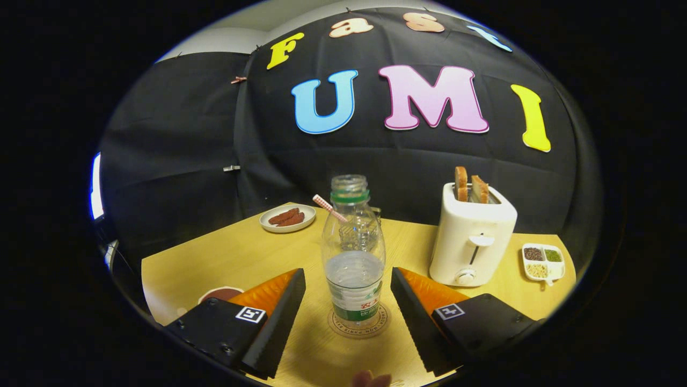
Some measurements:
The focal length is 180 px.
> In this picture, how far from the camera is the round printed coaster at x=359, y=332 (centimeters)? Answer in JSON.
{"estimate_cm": 15.6}
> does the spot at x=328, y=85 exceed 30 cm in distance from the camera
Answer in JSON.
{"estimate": true}
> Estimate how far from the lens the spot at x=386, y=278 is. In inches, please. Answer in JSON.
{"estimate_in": 10.3}
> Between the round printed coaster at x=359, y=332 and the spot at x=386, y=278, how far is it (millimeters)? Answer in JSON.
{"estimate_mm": 123}
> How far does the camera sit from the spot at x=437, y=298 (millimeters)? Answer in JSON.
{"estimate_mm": 85}
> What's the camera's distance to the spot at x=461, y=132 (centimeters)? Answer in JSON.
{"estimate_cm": 40.7}
